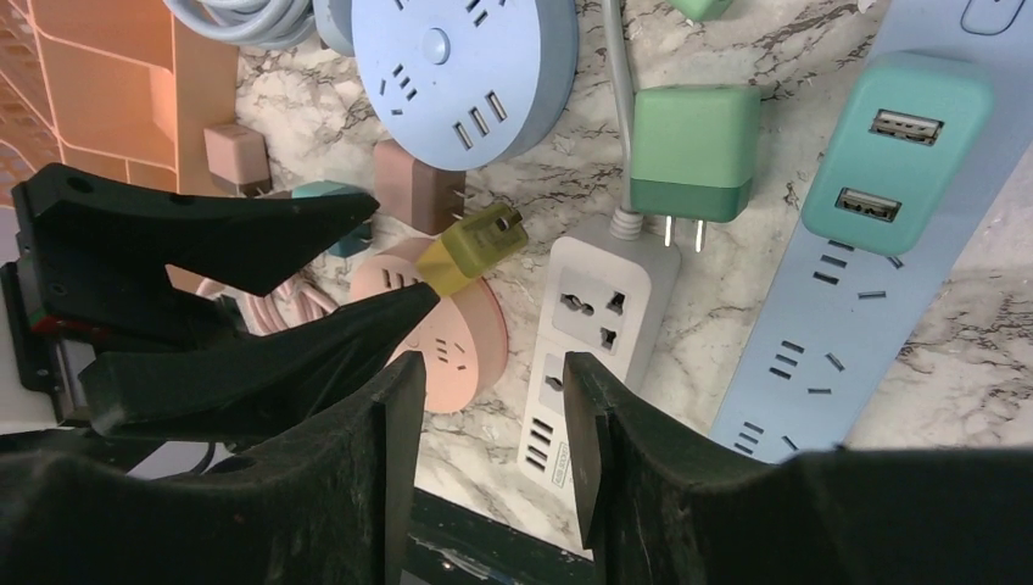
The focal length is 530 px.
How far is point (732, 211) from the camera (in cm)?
18.7
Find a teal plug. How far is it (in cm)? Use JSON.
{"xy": [920, 104], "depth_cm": 10.8}
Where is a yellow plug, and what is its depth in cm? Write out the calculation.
Location: (479, 243)
Edge pixels: (455, 223), (488, 270)
Apparent span = sqrt((488 - 455)^2 + (270 - 223)^2) = 57 px
Actual span ≈ 2.7 cm
Distance = focal length * actual span / apparent span = 530 * 2.7 / 57 = 25.1 cm
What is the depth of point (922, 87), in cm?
10.7
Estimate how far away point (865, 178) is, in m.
0.12
